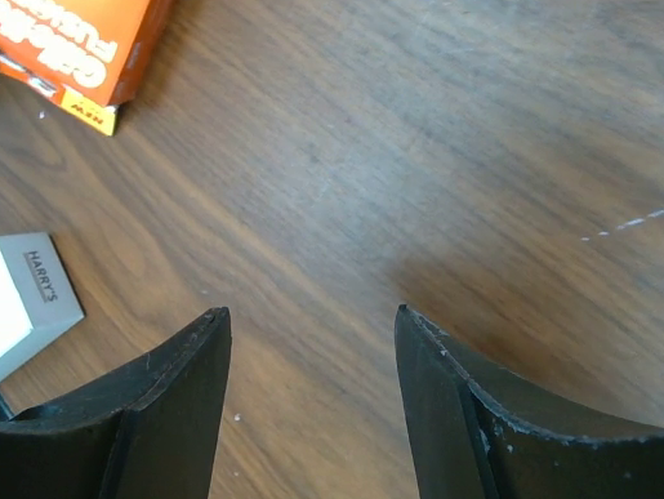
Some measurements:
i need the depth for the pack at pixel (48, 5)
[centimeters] Around 22 centimeters
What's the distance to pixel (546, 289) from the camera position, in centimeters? Around 17 centimeters
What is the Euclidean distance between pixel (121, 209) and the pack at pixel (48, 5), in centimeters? Around 10 centimeters
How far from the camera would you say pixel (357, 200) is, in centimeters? Around 20 centimeters
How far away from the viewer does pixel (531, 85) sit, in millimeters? Around 165 millimeters
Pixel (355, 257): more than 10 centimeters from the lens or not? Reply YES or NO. YES
